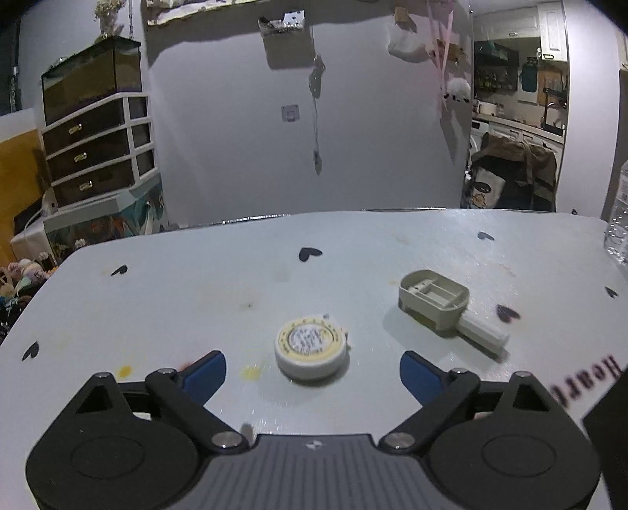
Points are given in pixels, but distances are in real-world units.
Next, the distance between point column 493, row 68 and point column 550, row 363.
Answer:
My estimate is 133.7 inches.
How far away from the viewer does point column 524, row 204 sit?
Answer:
The depth is 36.2 inches.
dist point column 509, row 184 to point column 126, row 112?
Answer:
Roughly 51.1 inches.
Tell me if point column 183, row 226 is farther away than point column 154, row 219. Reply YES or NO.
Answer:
YES.
